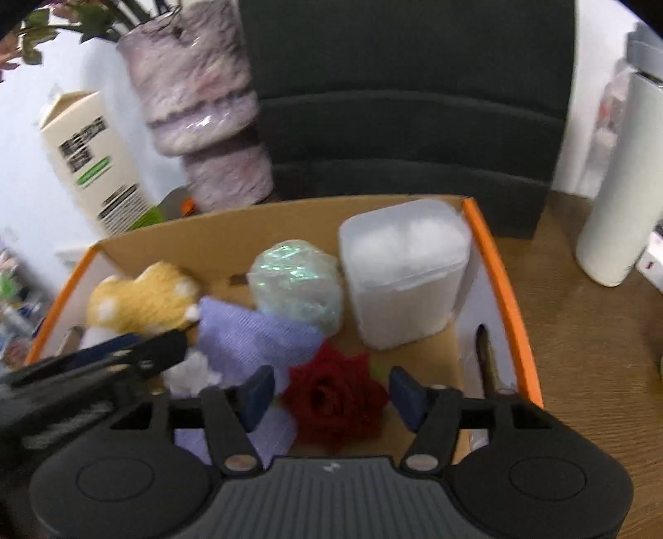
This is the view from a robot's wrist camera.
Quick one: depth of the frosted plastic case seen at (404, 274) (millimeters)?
155 millimeters

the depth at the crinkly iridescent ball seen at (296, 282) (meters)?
0.187 meters

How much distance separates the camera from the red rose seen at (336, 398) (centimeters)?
15.8 centimeters

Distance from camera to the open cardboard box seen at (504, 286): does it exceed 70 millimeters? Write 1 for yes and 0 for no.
1

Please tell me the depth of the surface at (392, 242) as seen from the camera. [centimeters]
15.5 centimeters

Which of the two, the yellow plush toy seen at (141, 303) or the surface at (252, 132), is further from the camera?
the surface at (252, 132)

